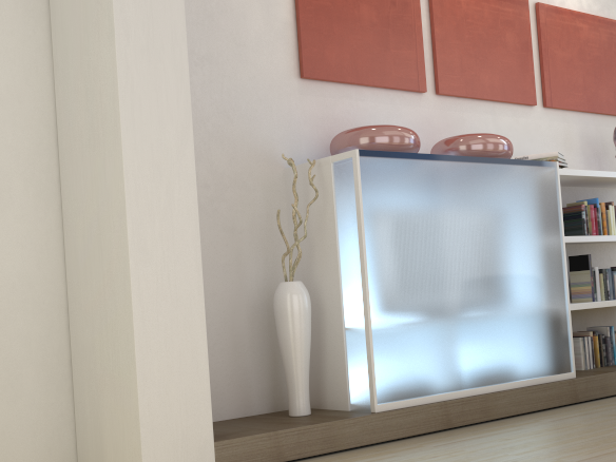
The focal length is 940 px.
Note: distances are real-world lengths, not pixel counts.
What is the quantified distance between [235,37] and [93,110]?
1.29 meters

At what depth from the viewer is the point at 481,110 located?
6555mm

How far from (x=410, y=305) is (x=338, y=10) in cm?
196

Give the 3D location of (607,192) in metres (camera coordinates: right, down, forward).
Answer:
(2.39, -0.31, 7.31)

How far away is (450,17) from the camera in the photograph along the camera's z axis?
642cm

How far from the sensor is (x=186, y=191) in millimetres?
4329

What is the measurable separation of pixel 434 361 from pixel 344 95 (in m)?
1.78

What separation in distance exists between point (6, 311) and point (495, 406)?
2.70 meters

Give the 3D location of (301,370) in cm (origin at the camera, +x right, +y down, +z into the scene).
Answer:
(-4, 75, 499)

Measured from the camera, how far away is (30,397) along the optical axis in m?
4.55

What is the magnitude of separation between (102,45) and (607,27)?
4.66 metres

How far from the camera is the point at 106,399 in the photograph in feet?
14.3

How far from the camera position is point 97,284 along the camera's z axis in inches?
174

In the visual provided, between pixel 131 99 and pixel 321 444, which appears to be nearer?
pixel 131 99

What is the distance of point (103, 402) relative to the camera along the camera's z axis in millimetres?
4375

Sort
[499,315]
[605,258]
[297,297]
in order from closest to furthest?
[297,297], [499,315], [605,258]

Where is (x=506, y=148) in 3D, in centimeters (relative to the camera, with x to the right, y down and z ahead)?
(124, -52, 579)

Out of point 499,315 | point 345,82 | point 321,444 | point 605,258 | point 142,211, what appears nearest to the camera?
point 142,211

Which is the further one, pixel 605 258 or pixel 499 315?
pixel 605 258

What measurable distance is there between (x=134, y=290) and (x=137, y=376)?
0.37m

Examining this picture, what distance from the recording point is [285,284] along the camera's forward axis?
503 cm

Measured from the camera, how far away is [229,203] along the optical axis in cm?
528

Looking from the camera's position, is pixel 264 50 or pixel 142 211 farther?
pixel 264 50
